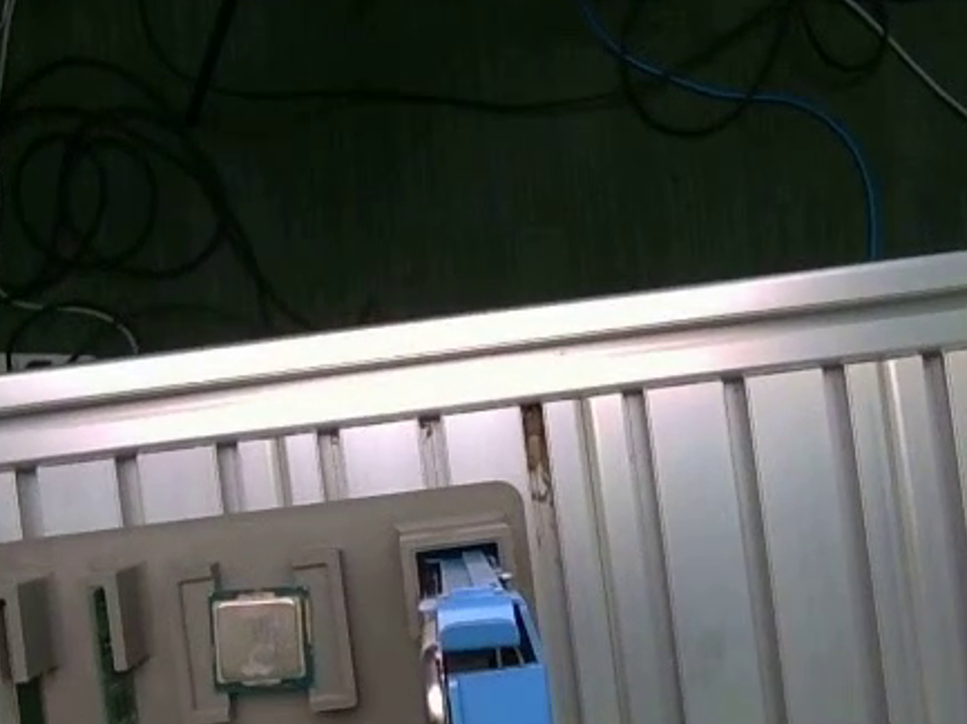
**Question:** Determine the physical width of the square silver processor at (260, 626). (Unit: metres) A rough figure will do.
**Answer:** approximately 0.03 m

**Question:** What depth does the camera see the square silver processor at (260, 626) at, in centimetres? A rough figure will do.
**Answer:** approximately 32 cm

